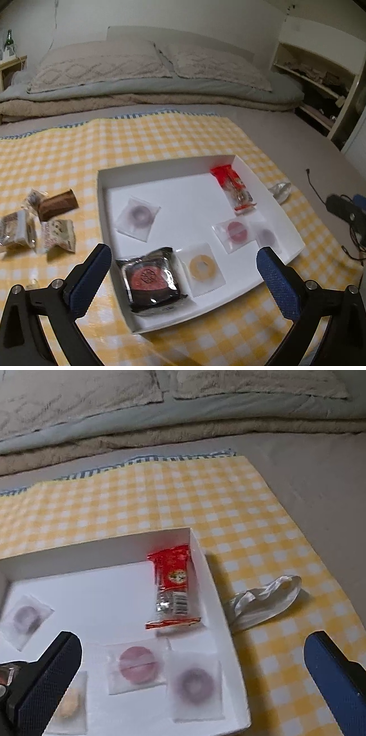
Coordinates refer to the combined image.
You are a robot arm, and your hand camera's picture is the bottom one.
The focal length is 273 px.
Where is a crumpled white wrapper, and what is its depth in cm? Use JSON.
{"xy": [262, 601], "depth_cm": 31.2}
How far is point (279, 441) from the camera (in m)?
0.730
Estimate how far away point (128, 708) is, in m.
0.241
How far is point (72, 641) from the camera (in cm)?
9.6
